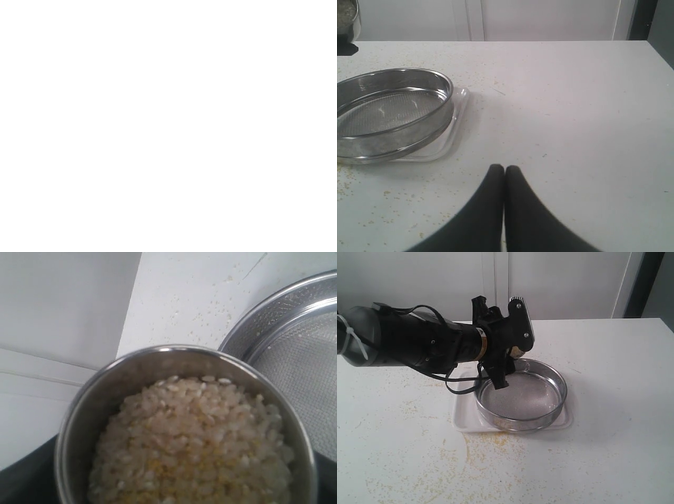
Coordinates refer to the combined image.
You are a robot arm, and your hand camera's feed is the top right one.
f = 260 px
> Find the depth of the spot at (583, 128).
40.0 centimeters
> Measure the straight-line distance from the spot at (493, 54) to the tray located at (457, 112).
26.2 centimeters
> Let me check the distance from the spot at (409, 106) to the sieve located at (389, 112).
3.4 centimeters
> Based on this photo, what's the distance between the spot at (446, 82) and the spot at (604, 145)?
26.4 centimeters
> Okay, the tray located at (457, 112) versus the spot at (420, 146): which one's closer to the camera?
the spot at (420, 146)
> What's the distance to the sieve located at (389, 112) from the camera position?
44.8 centimeters
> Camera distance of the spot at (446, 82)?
43.1 centimeters
